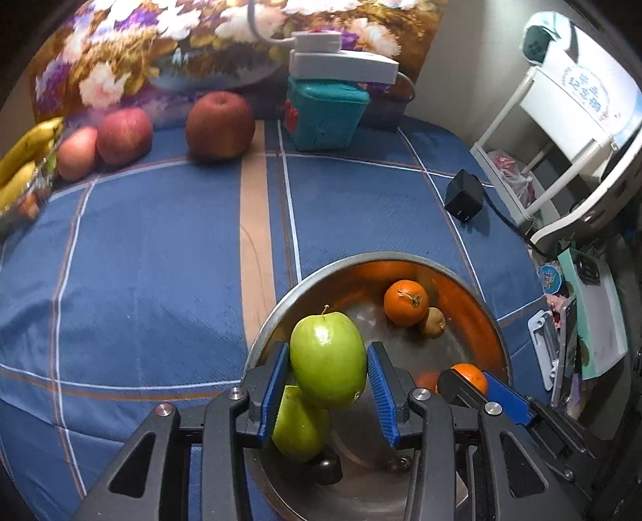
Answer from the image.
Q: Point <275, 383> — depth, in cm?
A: approximately 8.6 centimeters
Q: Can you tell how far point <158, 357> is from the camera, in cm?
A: approximately 14.3 centimeters
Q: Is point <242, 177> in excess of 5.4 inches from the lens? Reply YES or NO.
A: YES
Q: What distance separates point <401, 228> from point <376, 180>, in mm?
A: approximately 69 millimeters
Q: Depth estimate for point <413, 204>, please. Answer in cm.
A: approximately 26.6 centimeters
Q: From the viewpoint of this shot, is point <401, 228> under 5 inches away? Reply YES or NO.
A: NO
